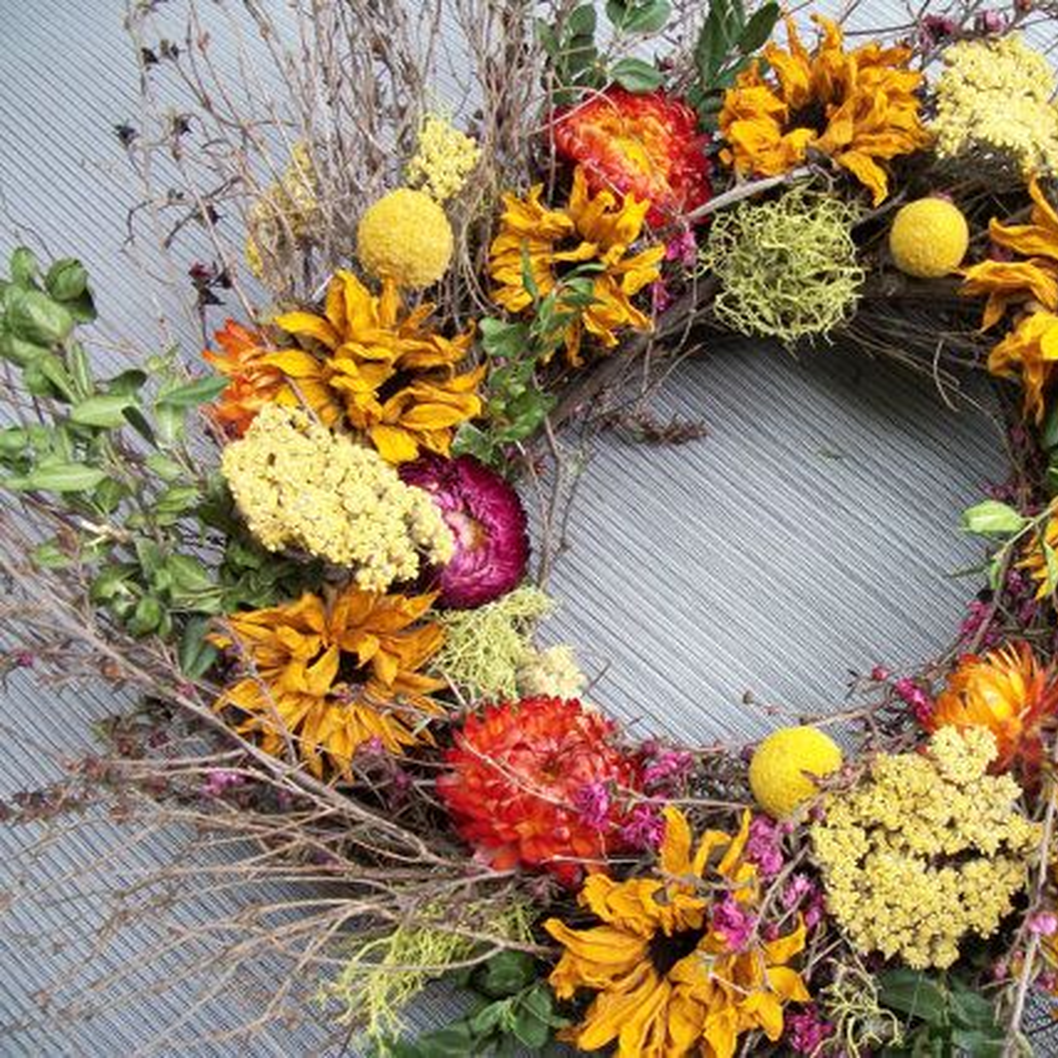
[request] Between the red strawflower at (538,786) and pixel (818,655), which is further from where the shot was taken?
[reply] pixel (818,655)
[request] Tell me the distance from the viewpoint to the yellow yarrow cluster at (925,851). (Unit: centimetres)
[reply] 64.3
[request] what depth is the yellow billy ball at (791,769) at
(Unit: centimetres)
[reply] 65.5
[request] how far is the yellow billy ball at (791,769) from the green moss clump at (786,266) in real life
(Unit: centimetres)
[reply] 18.2
